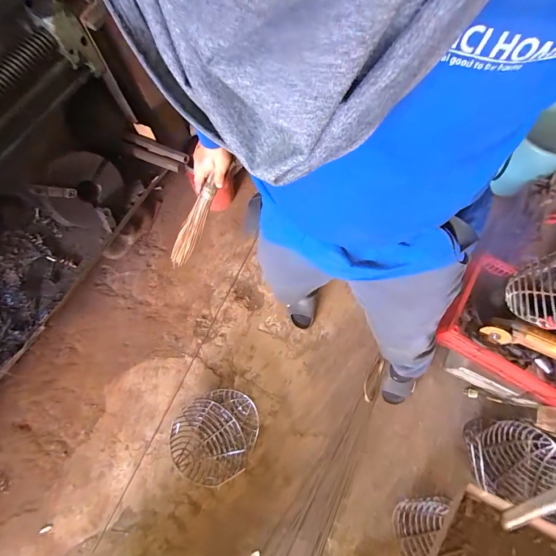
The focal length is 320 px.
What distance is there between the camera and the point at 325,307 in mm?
1275

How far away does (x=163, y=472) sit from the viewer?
1099 millimetres

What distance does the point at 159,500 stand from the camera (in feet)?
3.509

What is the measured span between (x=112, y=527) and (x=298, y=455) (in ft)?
2.123

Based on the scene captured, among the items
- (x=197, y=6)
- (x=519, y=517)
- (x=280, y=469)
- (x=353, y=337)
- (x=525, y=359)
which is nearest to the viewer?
(x=197, y=6)

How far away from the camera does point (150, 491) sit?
107.6 centimetres

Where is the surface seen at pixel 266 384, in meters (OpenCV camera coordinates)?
(-0.044, 0.399, 1.186)

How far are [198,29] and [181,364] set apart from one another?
3.914ft

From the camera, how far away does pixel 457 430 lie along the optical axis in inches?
44.71

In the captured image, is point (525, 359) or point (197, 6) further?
point (525, 359)

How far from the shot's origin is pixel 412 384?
113.1 centimetres

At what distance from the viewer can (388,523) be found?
1051 millimetres

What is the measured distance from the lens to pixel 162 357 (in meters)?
1.222

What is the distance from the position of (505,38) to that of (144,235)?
1382 mm

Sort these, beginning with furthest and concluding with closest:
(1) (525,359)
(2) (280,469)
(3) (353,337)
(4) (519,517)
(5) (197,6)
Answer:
(3) (353,337) > (2) (280,469) > (1) (525,359) > (4) (519,517) > (5) (197,6)

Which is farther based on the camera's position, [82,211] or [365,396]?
[365,396]

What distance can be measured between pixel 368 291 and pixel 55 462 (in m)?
1.199

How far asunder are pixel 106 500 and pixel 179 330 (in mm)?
603

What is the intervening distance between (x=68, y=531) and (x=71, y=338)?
63.6 cm

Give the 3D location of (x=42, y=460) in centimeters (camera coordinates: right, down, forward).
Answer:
(-80.7, 62.6, 108.3)

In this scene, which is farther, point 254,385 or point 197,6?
point 254,385

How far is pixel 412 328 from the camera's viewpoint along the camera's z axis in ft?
2.025

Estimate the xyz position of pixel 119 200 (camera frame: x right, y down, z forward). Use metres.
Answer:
(-0.555, -0.271, 1.104)
